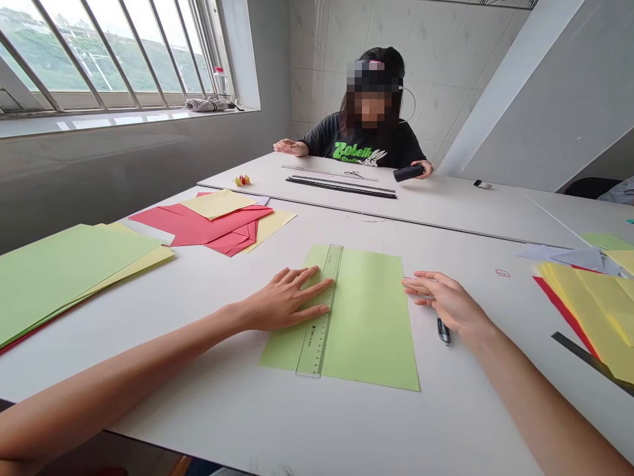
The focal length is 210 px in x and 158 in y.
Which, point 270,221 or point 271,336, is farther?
point 270,221

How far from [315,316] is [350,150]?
3.210 feet

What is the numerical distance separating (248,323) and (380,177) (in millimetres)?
840

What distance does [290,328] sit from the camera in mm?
318

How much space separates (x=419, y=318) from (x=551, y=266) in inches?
17.02

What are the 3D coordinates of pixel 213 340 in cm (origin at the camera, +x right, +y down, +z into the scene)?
(-12.3, 16.2, 26.4)

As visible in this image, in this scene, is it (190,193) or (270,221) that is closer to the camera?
(270,221)

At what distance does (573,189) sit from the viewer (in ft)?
3.831

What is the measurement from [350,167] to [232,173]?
50.8 cm

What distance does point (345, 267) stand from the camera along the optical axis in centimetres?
42.8

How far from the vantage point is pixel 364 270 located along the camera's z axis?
41.8cm

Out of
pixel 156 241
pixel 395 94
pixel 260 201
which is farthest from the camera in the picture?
pixel 395 94

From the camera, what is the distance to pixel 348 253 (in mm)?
468

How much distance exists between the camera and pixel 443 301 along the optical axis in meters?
0.264

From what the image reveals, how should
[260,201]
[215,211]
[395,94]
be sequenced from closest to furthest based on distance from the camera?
[215,211] → [260,201] → [395,94]

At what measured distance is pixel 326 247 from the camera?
475 millimetres

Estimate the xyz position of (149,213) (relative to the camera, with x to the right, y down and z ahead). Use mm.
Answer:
(-414, -82, 561)

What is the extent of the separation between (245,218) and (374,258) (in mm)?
349

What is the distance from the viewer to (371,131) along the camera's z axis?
85.6cm

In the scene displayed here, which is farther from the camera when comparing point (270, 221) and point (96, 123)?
point (96, 123)

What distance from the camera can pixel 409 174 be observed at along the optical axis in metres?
0.723

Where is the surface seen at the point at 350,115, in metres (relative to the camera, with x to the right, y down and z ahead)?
(0.138, -0.651, 0.824)

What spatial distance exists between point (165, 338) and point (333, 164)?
0.978 meters
